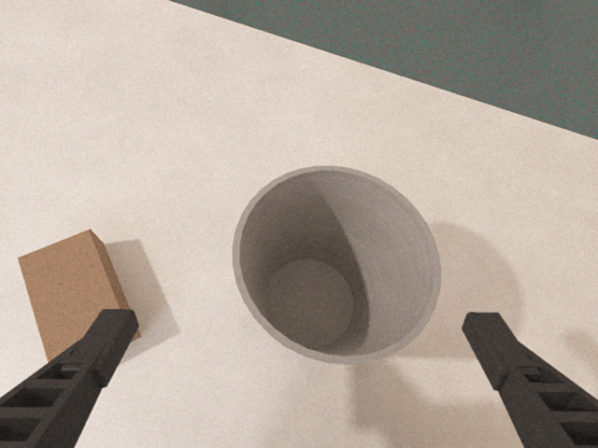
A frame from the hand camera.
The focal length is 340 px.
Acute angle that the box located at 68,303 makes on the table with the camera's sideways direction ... 59 deg
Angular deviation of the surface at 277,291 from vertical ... 90 deg
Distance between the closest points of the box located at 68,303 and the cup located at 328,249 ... 6.7 cm
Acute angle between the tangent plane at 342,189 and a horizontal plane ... 81 deg
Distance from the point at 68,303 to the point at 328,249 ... 15.0 cm
